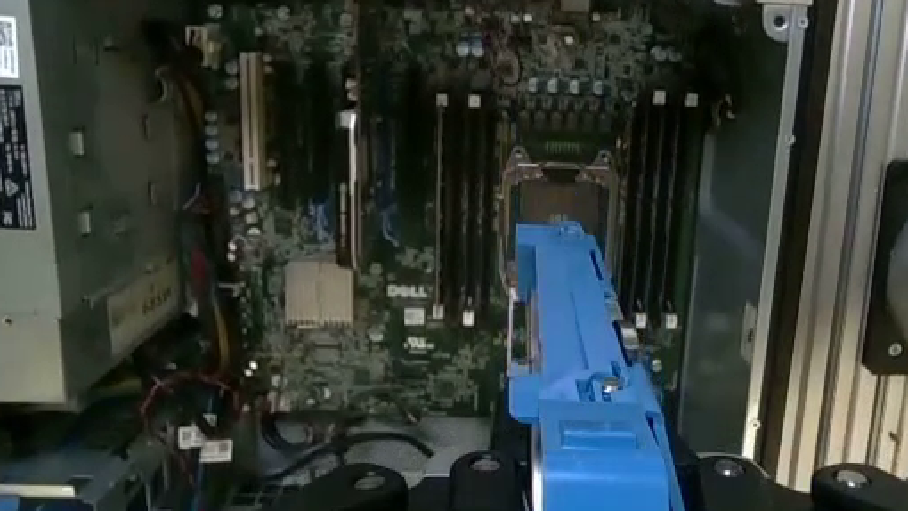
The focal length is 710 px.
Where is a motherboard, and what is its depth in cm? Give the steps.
Pixel: (389, 129)
Edge pixels: (222, 204), (696, 195)
Size in pixels = √((696 - 222)² + (204 - 195)²) = 474 px
Real size ≈ 31.5 cm
Distance from the camera = focal length × real size / size in pixels = 710 × 31.5 / 474 = 47.2 cm
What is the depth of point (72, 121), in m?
0.331
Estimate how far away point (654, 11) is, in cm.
44.5
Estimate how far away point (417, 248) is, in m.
0.477
